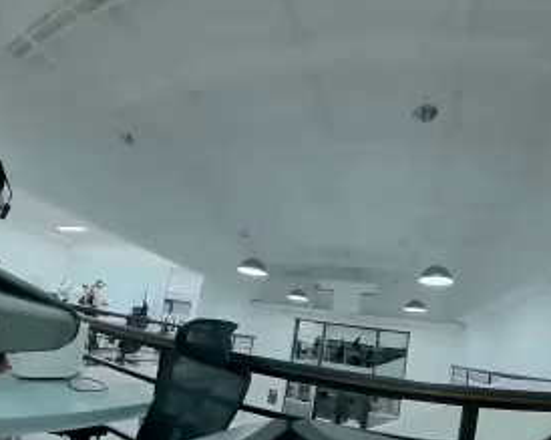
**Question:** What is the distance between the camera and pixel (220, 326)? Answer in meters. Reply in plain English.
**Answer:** Judging by eye, pixel (220, 326) is 1.02 m from the camera.

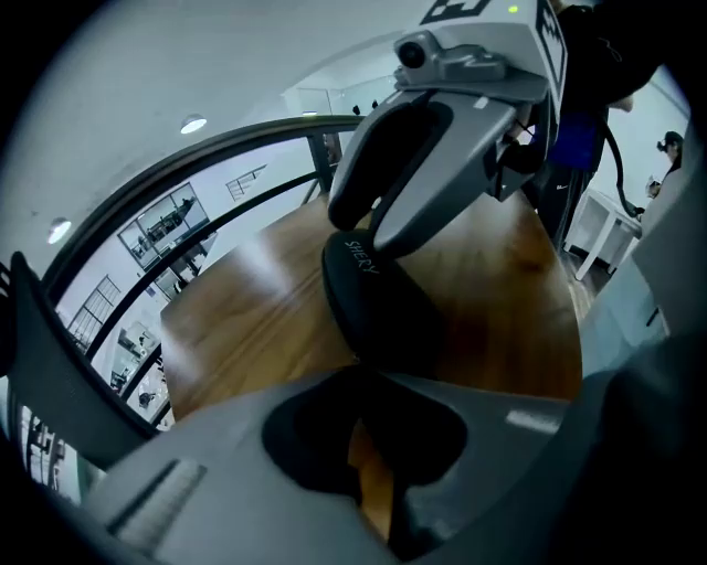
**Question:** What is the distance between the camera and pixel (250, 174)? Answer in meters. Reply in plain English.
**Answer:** Judging by eye, pixel (250, 174) is 3.37 m from the camera.

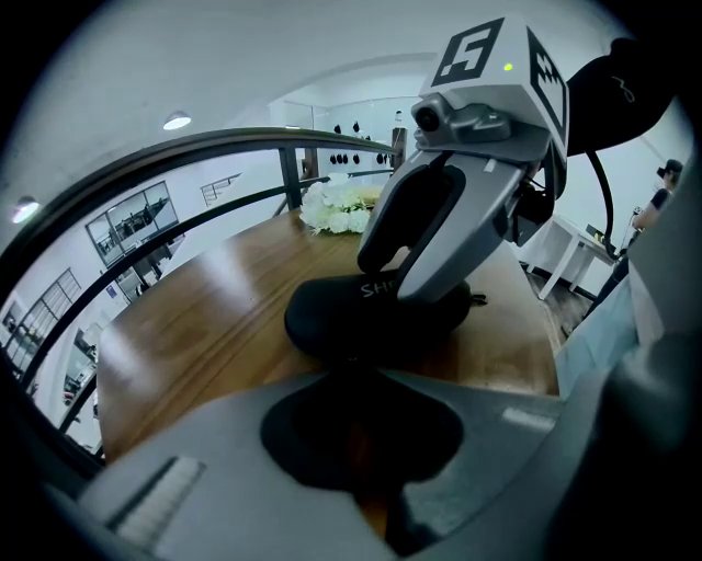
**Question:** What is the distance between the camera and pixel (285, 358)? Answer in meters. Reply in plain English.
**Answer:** Judging by eye, pixel (285, 358) is 0.12 m from the camera.

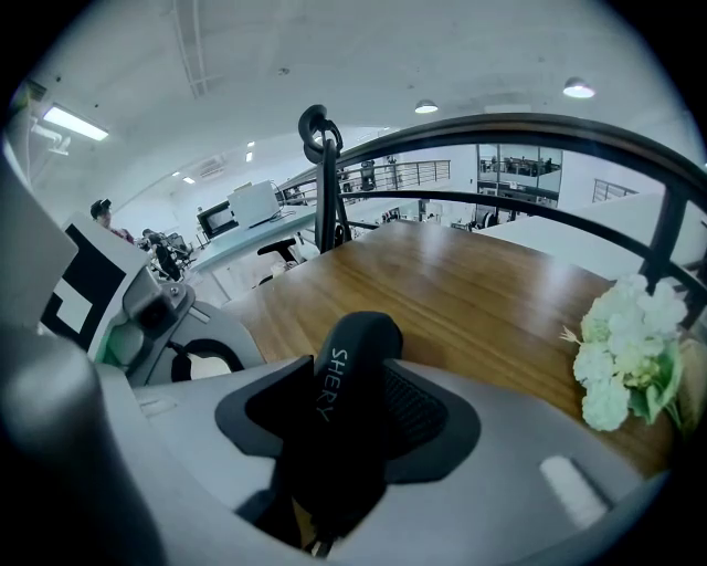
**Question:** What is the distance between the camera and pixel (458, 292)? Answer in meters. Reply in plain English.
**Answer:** Judging by eye, pixel (458, 292) is 0.20 m from the camera.

